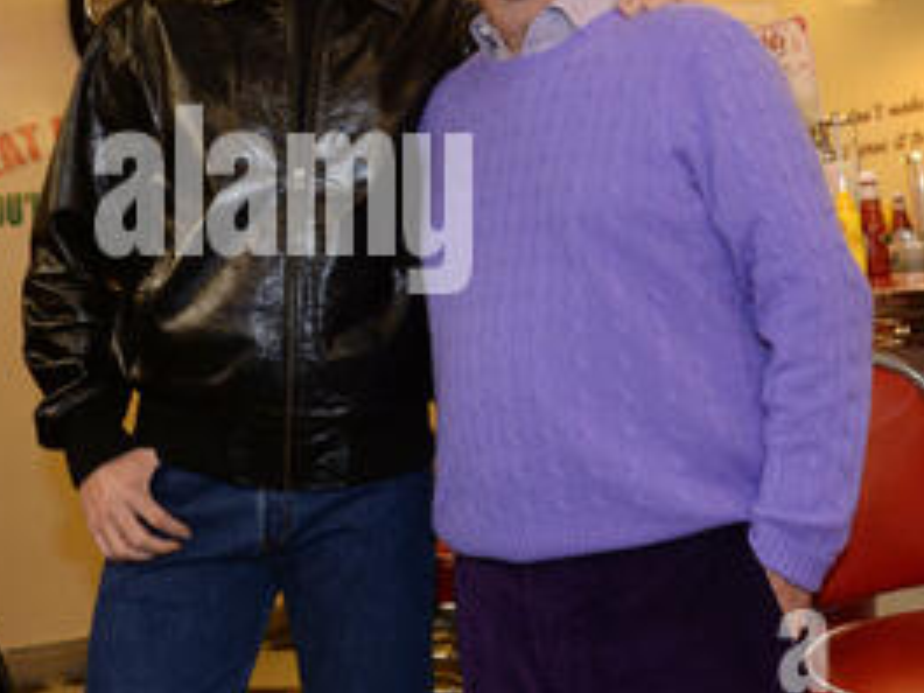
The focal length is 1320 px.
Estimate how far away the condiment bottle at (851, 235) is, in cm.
292.9
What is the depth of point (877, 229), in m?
3.229
